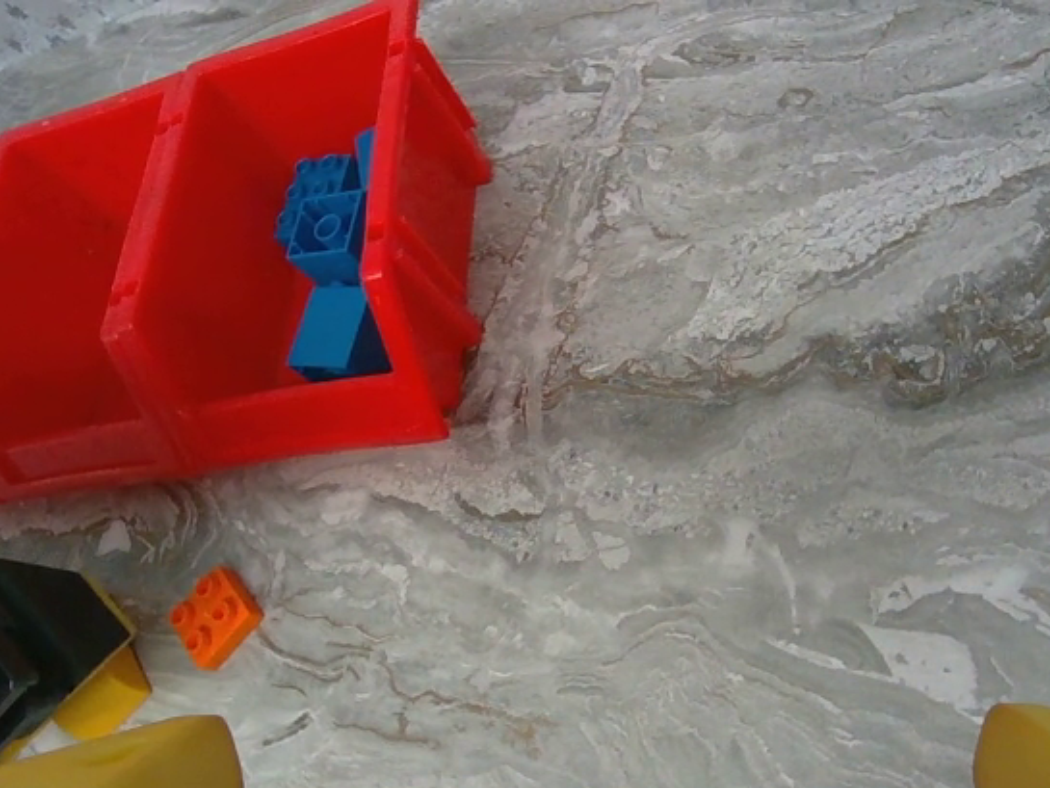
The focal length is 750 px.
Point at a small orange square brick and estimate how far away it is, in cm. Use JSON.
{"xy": [214, 617], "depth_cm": 31.3}
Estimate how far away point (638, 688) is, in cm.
25.6
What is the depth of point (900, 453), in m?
0.254
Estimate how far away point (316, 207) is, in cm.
32.8
